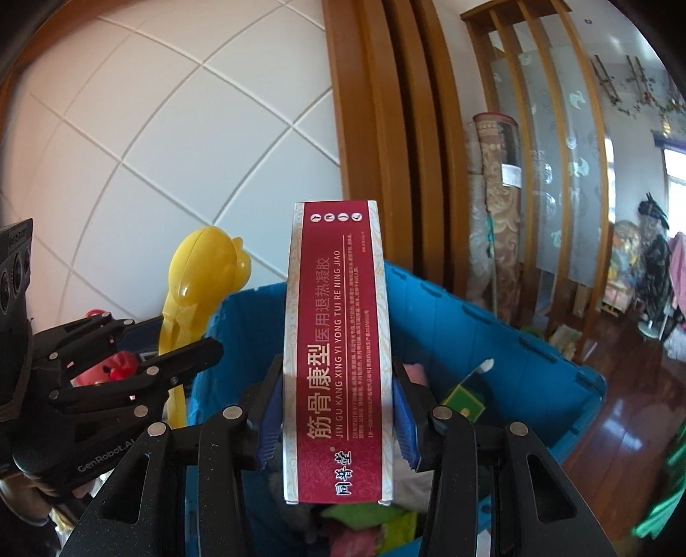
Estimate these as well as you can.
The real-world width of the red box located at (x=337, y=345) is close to 4.4 cm.
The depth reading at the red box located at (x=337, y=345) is 11.0 cm.
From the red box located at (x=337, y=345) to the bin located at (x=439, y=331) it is 38.1 cm.
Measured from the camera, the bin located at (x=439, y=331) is 44.2 cm away.
